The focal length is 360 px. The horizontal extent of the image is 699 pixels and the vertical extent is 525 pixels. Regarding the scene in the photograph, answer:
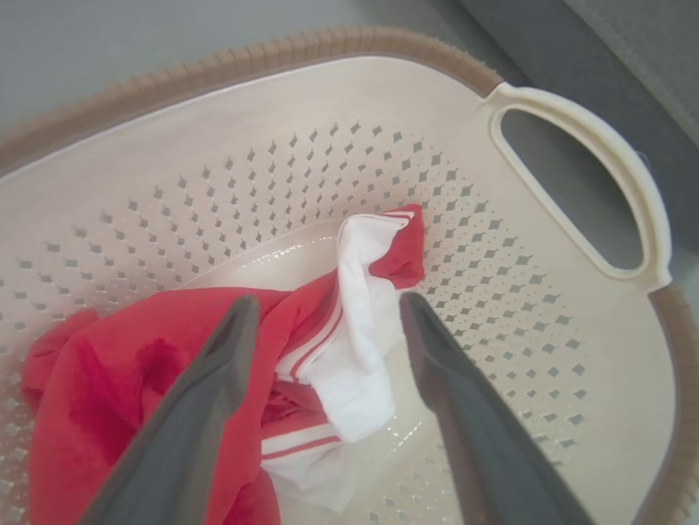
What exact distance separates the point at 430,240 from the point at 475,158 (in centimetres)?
6.0

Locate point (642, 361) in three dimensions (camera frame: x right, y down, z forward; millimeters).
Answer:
(124, 42, 149)

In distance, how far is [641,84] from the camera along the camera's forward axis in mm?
261

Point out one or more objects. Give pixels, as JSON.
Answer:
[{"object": "clothing", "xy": [111, 379]}]

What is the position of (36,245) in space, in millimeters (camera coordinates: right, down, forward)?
(-147, -8, 159)

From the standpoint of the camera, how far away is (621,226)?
0.34 m

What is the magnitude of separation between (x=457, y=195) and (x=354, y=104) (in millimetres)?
75

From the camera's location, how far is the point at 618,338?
0.16 metres

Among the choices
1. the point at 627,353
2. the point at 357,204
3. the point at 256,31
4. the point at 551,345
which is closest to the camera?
the point at 627,353

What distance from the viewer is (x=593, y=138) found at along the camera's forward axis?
13.3 centimetres

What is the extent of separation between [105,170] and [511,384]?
0.24 metres

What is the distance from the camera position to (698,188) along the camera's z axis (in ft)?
0.85

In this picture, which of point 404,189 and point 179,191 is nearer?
point 179,191

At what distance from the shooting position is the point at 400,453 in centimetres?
23.2

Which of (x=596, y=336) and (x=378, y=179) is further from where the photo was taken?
(x=378, y=179)

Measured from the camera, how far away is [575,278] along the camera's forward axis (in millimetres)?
172

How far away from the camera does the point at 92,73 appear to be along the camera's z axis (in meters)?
0.32

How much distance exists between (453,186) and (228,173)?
0.421ft
